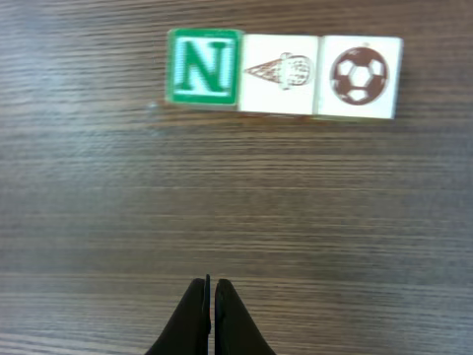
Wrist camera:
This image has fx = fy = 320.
Q: From this view, does the pale corner strip at (325,78) appear wider than 10 millimetres?
A: Yes
Q: With the gripper camera view in mind, would the pale wooden football-marked cube at (360,59) be narrower than 16 millimetres?
A: No
Q: With the wrist camera held in place, toward which side should the pale corner strip at (325,78) be moved to centre it horizontally in the image?
A: left
Q: So if the pale wooden football-marked cube at (360,59) were to go to where the pale corner strip at (325,78) is, what's that move in the camera's left/right, up/down and forward/back? Measure in millimetres.
A: left 12, down 7 and forward 2
